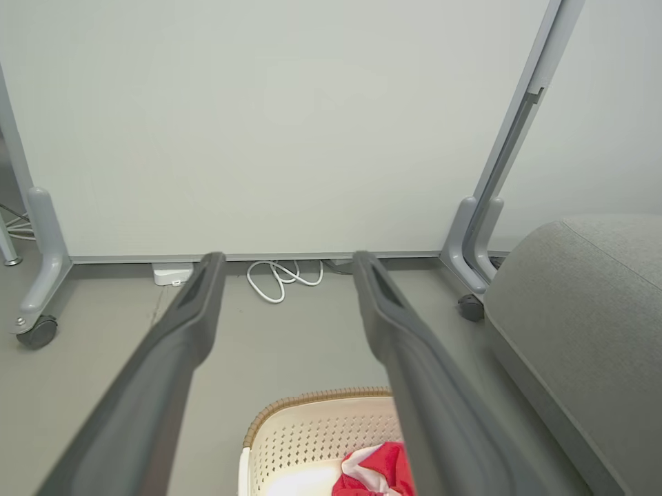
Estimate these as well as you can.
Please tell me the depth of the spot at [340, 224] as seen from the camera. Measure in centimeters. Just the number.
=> 79.5
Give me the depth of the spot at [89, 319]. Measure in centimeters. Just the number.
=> 63.4
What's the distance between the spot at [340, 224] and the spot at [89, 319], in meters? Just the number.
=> 0.575
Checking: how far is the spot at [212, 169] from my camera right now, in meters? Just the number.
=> 0.642
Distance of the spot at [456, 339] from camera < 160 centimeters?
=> Yes
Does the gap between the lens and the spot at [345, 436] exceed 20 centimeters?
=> Yes
